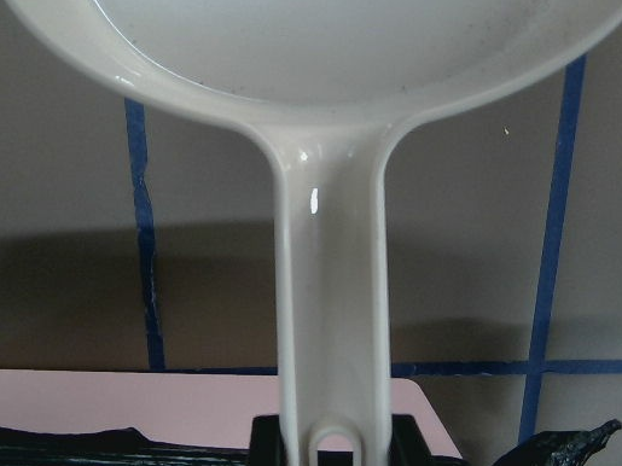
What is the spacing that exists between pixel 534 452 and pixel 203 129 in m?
0.221

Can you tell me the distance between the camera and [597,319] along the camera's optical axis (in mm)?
332

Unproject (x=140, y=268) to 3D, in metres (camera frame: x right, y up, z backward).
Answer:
(-0.099, -0.021, -0.321)

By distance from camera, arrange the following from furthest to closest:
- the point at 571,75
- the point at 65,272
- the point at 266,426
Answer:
the point at 65,272, the point at 571,75, the point at 266,426

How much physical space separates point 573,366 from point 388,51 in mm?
234

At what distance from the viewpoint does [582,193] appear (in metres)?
0.312

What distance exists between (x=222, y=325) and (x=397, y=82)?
184 mm

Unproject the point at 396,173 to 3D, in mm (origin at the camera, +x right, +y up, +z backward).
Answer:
(47, 33, -309)

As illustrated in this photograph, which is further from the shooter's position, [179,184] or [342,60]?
[179,184]

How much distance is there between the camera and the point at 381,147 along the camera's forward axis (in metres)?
0.167

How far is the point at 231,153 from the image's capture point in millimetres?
305

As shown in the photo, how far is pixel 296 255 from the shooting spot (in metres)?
0.164

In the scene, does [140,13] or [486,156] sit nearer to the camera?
[140,13]

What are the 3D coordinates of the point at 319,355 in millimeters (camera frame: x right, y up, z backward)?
(2, -36, -163)

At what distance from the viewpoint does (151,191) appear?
310 mm

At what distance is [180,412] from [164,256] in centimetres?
8.7

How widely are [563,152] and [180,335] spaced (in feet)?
0.784

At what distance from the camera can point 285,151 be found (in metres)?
0.170

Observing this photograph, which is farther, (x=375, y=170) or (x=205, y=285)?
(x=205, y=285)

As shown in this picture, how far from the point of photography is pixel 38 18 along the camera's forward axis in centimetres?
17.5

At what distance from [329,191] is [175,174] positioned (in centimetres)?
16.2

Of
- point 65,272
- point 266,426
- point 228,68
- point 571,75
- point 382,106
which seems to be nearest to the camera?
point 266,426

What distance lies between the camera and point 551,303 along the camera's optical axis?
12.97 inches
